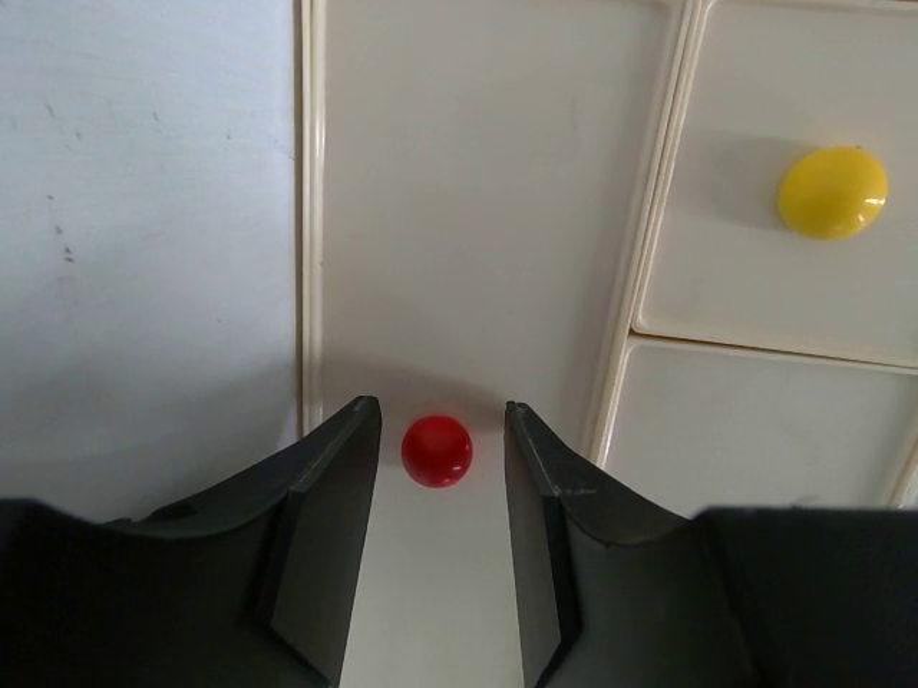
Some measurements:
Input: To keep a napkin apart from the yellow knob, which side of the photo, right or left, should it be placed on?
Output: left
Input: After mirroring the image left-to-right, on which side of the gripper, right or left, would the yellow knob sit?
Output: left
